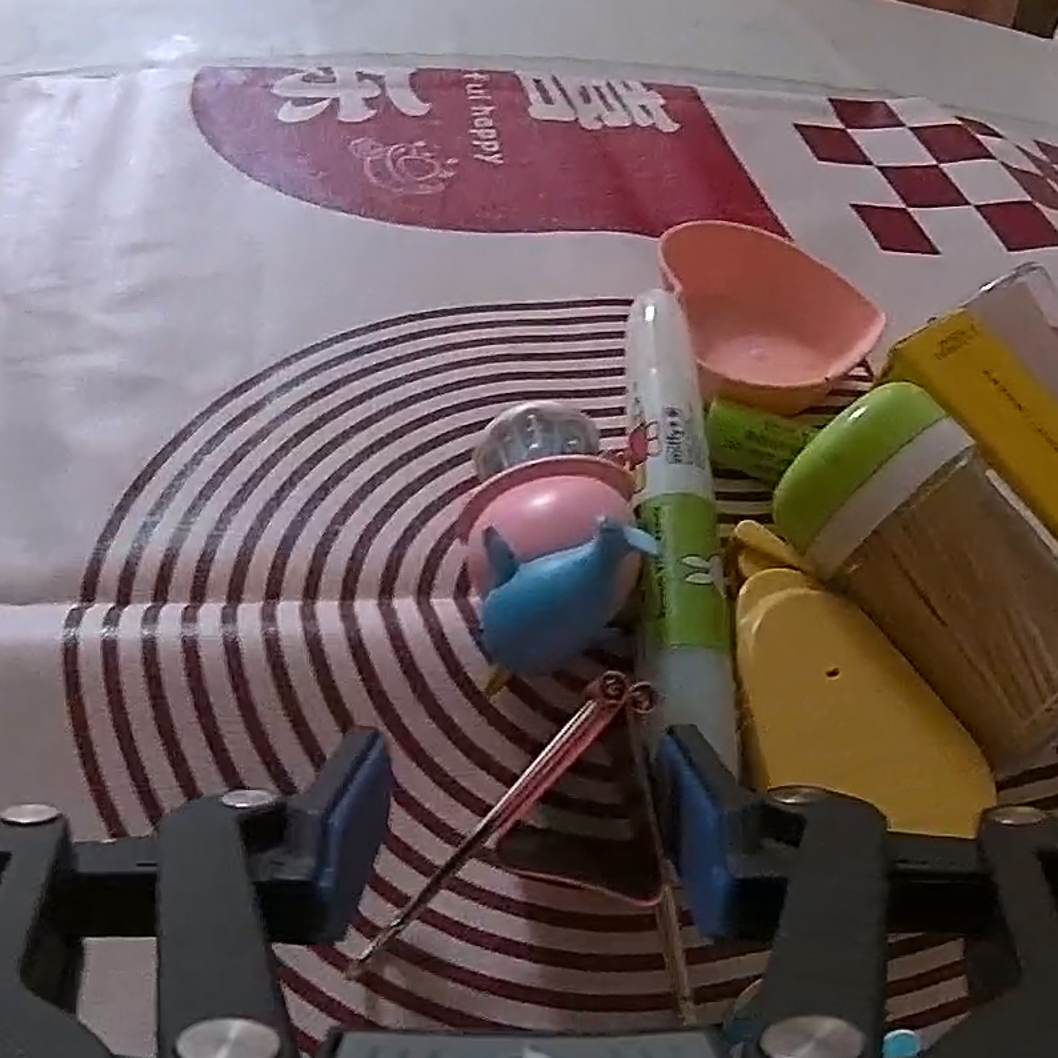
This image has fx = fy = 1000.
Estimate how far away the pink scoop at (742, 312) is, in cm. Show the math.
Physical span ≈ 6.4 cm
Opposite edges: (659, 246), (832, 384)
Span in pixels = √((832 - 659)² + (384 - 246)²) = 221 px
Depth = focal length × physical span / span in pixels = 1000 × 6.4 / 221 = 29.0 cm
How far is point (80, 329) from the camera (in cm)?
25.8
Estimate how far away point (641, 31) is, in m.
0.464
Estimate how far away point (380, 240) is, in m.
0.303
